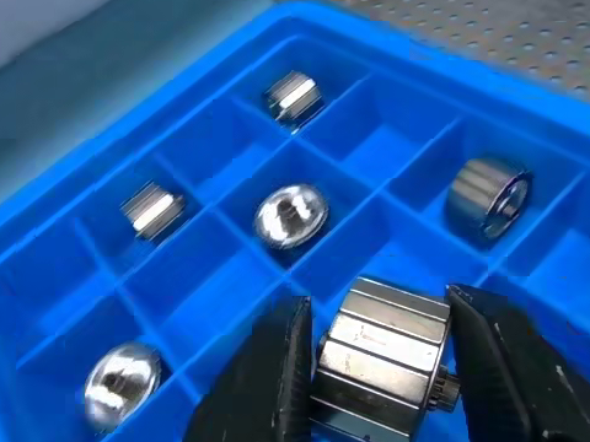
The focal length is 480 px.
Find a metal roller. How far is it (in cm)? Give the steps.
Position in the image: (381, 377)
Opposite edges: (319, 350), (457, 393)
Size in the image = sqrt((457 - 319)**2 + (393 - 350)**2) = 145 px
Physical size ~ 2.8 cm
Distance = focal length * physical size / size in the image = 480 * 2.8 / 145 = 9.3 cm
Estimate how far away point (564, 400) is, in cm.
6.4
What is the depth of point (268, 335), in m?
0.08
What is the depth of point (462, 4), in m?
0.31
